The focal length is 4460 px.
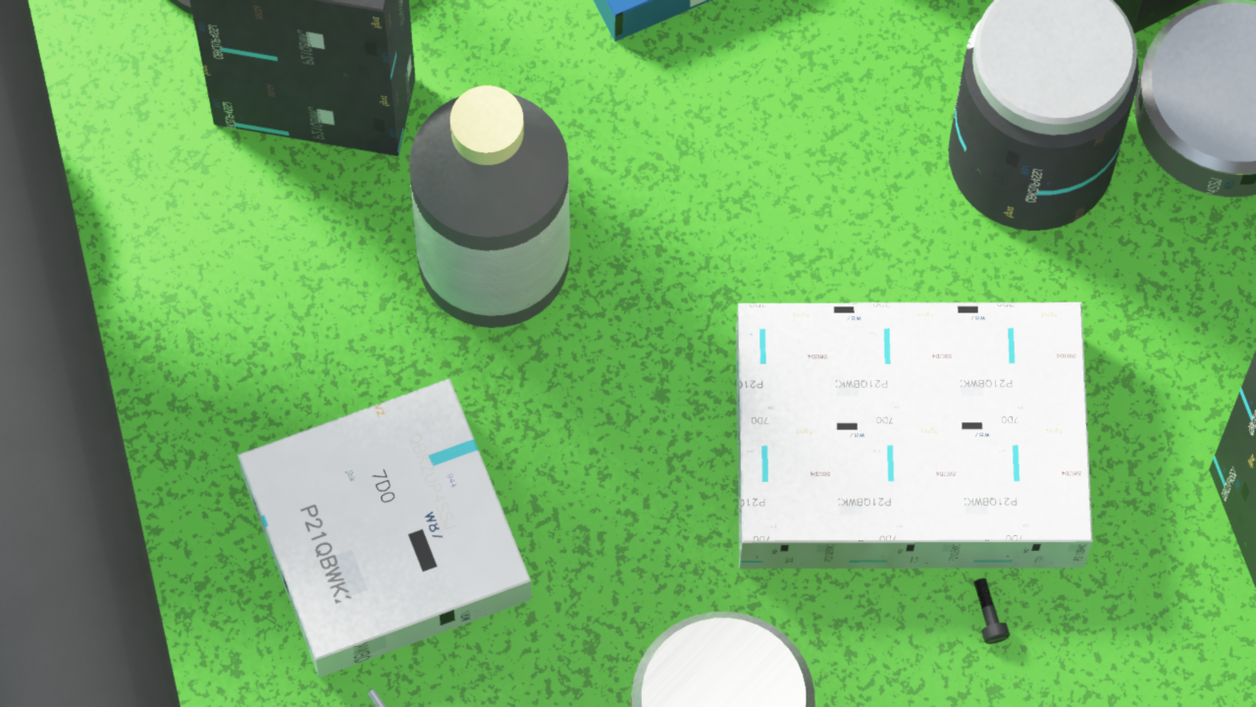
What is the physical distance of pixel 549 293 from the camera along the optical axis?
6.405 ft

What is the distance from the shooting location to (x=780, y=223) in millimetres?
1981

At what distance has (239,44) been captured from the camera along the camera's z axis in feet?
6.26

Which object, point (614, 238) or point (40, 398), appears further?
point (614, 238)

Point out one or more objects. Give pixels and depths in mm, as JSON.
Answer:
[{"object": "bolt", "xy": [990, 616], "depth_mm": 1907}, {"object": "box", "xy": [912, 436], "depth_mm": 1906}]

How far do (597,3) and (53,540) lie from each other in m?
0.51

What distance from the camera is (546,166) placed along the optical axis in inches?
73.32

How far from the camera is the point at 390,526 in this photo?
1.90 meters

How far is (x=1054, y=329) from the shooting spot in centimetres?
192.4

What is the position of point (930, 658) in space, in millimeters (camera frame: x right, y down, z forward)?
(130, 131, 1909)

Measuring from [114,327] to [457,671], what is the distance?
21.9 cm

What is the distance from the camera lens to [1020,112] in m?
1.87

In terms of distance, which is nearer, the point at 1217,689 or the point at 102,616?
the point at 102,616

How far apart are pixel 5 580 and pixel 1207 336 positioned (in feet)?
2.00

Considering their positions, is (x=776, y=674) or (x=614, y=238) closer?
(x=776, y=674)

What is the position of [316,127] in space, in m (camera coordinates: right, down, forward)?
(-0.138, -0.100, 1.976)

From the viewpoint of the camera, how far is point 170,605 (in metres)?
1.92

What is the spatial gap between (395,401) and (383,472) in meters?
0.03
